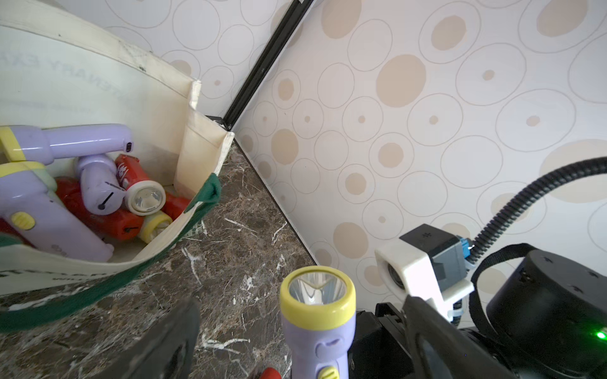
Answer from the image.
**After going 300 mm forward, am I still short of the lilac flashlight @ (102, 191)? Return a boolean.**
False

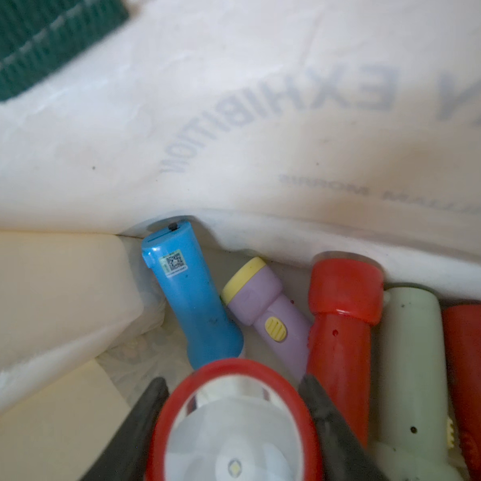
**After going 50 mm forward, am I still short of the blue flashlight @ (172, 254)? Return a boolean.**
True

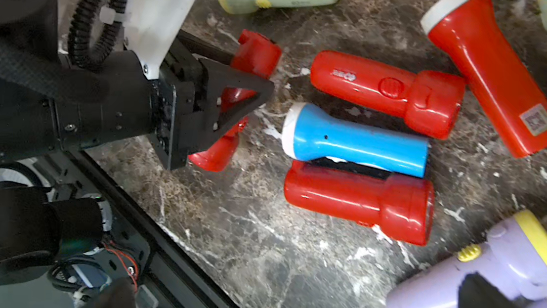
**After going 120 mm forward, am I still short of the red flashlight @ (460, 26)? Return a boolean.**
True

